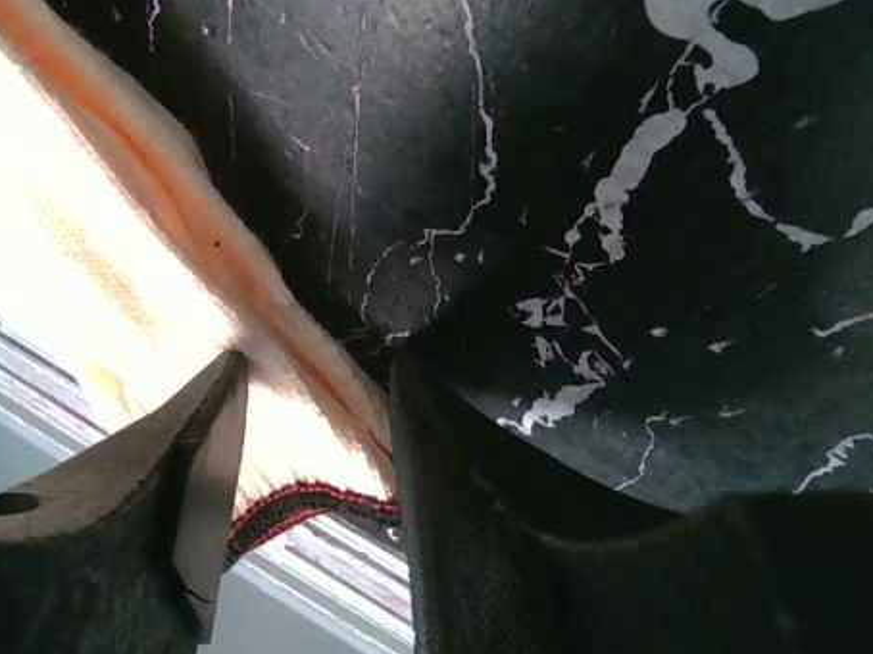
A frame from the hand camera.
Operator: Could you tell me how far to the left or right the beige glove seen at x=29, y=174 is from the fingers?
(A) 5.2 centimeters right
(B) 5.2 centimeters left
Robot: B
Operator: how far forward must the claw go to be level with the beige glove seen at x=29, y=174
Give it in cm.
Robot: 1.9 centimeters.
